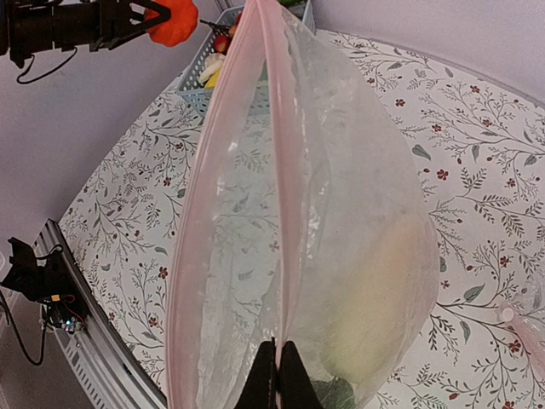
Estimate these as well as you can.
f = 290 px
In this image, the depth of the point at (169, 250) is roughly 426 mm.
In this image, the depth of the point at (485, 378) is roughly 226 mm.
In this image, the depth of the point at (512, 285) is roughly 259 mm.
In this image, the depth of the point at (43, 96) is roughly 449 mm.
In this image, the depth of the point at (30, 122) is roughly 450 mm.
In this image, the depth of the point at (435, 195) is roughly 339 mm.
